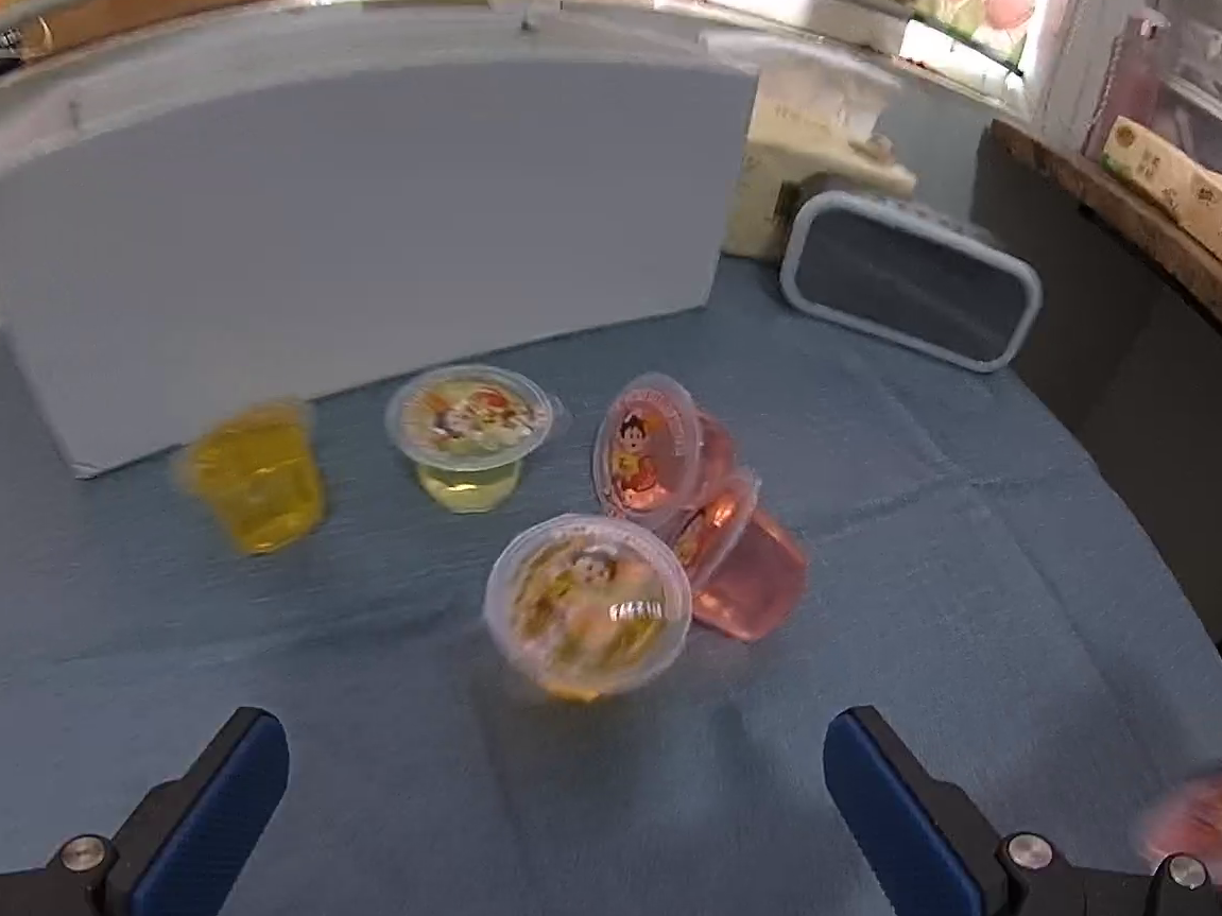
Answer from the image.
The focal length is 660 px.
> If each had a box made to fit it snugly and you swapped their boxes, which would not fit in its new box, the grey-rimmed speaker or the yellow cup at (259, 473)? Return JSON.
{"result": "the grey-rimmed speaker"}
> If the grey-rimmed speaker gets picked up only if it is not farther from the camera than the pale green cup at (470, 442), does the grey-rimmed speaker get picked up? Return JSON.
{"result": "no"}
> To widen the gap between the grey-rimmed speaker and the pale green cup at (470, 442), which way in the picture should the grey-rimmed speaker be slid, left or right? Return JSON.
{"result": "right"}
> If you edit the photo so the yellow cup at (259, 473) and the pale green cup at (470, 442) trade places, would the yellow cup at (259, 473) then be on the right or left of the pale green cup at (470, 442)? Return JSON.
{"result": "right"}
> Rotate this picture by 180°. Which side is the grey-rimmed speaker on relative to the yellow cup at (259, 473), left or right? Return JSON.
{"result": "left"}
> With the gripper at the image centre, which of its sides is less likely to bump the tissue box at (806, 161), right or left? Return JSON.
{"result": "left"}
